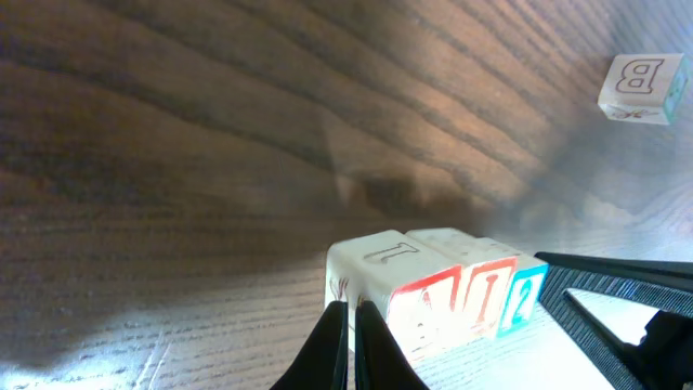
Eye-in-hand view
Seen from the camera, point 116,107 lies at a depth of 6.9 centimeters.
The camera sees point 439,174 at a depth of 13.5 centimeters.
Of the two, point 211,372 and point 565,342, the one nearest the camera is point 211,372.
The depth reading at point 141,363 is 8.7 centimeters.
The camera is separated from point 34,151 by 6.4 centimeters.
